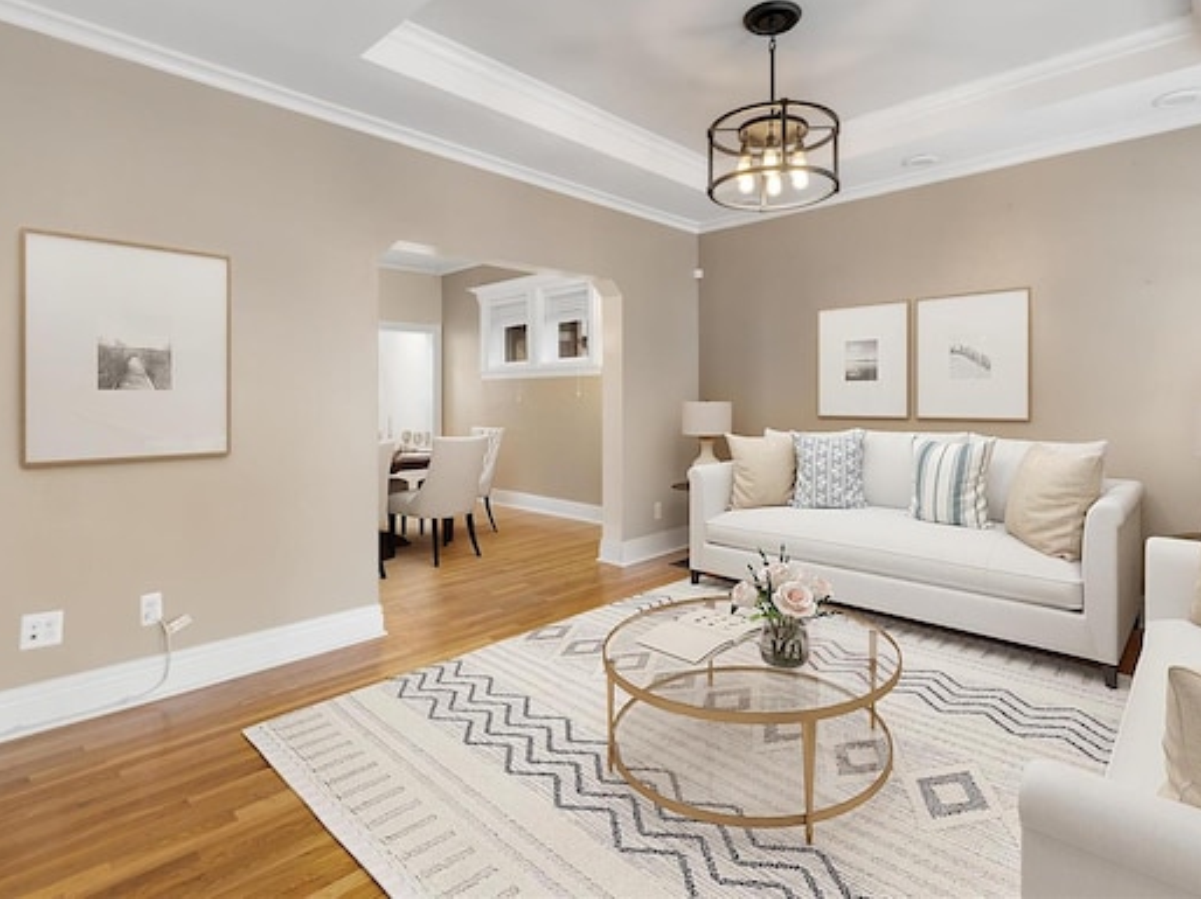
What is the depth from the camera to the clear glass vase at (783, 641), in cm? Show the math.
Opposite edges: (758, 644), (809, 644)
Physical span parallel to the image plane ≈ 16.4 cm
Span in the image = 809 - 758 = 51 px
Focal length ≈ 660 px
Depth = focal length * physical span / span in the image = 660 * 16.4 / 51 = 212.2 cm
